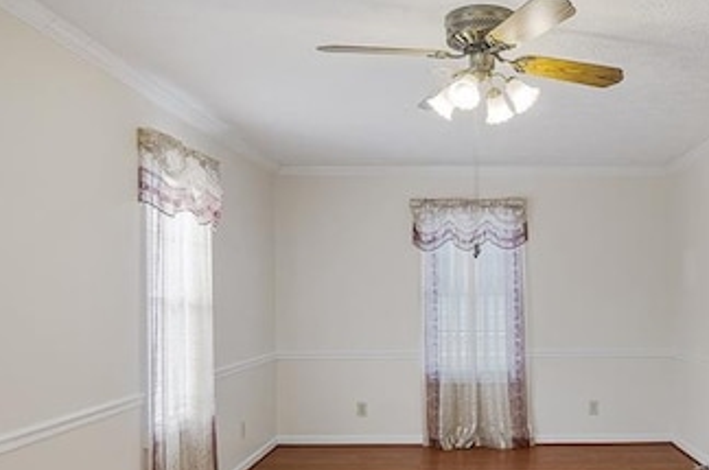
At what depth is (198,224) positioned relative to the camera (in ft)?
13.3

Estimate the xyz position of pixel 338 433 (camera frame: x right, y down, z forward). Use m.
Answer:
(-0.12, 1.77, 5.61)

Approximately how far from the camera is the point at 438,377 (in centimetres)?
542

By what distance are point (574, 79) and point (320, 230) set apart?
145 inches

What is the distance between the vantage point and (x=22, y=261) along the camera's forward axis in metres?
2.64

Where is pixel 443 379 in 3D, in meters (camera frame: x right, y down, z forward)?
(0.78, 1.26, 5.41)

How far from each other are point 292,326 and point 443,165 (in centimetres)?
194

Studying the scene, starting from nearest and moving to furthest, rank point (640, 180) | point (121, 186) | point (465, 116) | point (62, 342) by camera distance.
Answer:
1. point (62, 342)
2. point (121, 186)
3. point (465, 116)
4. point (640, 180)

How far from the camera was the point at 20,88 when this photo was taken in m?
2.71

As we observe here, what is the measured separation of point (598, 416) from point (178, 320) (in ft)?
11.8

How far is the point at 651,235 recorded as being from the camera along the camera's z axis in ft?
17.4

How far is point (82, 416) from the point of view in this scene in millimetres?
2930

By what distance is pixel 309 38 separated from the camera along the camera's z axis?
2.88 meters

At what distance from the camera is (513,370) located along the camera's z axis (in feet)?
17.4

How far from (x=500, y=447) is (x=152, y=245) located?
3.30m

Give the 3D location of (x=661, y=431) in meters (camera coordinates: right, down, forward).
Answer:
(2.71, 1.73, 5.12)

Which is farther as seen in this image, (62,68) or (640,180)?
(640,180)

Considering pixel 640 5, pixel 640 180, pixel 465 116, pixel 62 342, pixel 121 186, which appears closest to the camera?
pixel 640 5

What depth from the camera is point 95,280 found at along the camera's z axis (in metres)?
3.10

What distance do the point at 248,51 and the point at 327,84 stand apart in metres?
0.51

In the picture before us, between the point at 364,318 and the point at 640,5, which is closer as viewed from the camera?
the point at 640,5

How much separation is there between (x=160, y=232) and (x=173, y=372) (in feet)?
2.51

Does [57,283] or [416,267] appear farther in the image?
[416,267]
